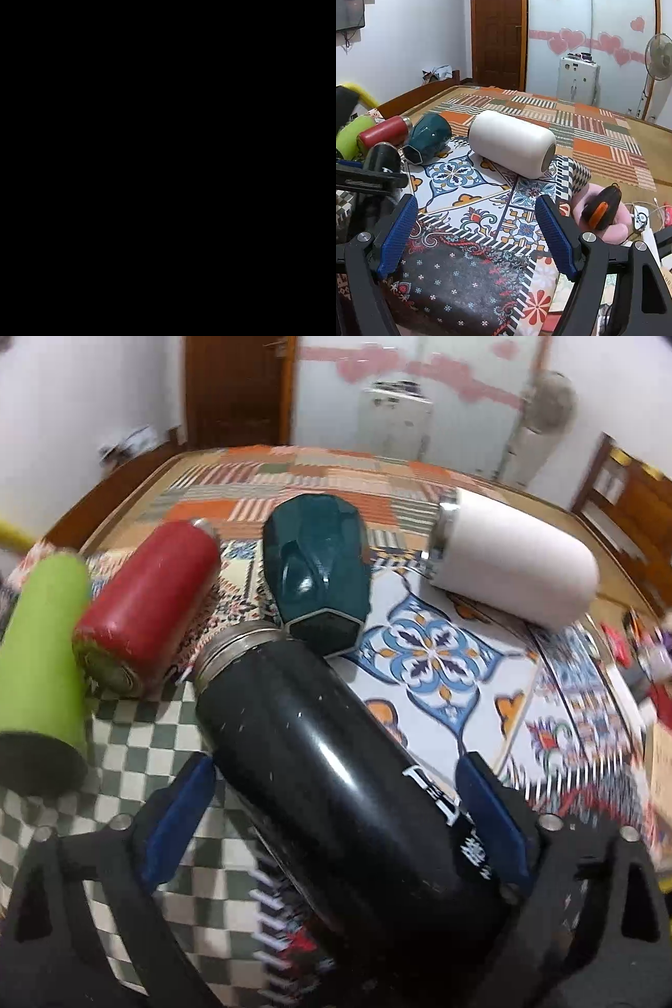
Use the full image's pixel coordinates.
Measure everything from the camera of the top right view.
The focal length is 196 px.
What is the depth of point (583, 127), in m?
0.884
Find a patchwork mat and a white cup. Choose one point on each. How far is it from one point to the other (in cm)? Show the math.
Patchwork mat: at (591, 136), depth ≈ 81.2 cm
White cup: at (513, 145), depth ≈ 28.3 cm
Offset across the image ≈ 50.5 cm
Depth offset = 81.2 - 28.3 = 52.9 cm
Distance = √(offset across the image² + depth offset²) = √(50.5² + 52.9²) = 73.1 cm
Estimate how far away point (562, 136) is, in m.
0.808
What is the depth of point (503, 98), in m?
1.237
